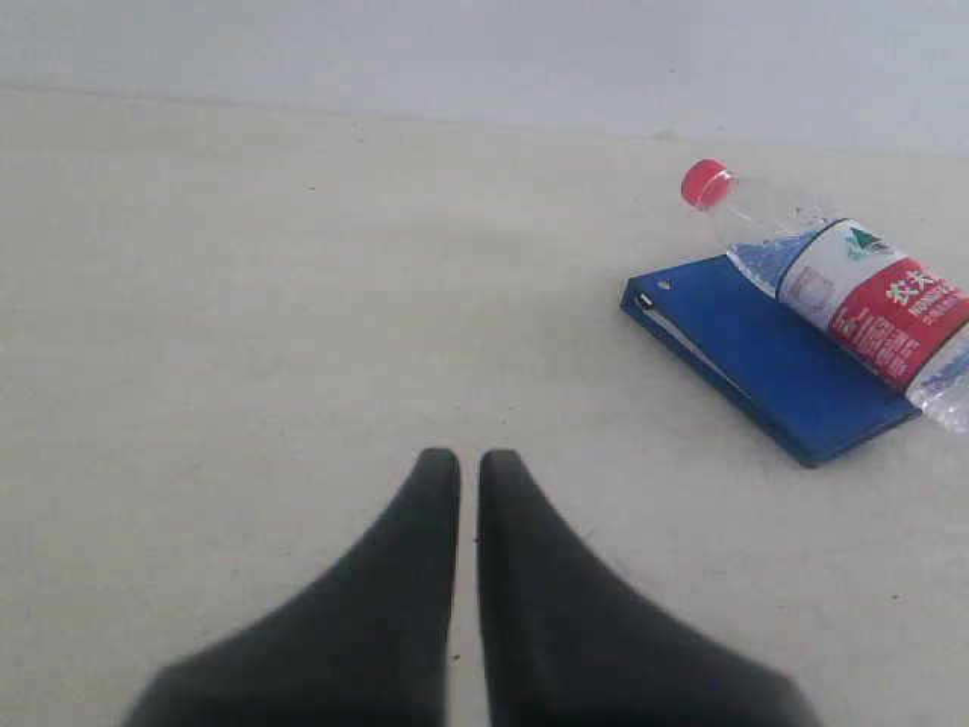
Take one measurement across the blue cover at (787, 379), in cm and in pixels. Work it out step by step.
Real size: about 15.3 cm
Endpoints: (653, 272), (864, 440)
Size in pixels = sqrt((864 - 653)^2 + (440 - 272)^2) = 270 px
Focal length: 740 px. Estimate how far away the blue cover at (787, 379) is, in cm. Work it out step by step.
Depth = focal length * real size / size in pixels = 740 * 15.3 / 270 = 41.9 cm
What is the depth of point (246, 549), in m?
0.295
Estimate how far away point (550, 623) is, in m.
0.067
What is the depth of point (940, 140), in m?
0.785
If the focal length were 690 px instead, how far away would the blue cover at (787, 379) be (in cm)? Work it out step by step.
Depth = focal length * real size / size in pixels = 690 * 15.3 / 270 = 39.1 cm
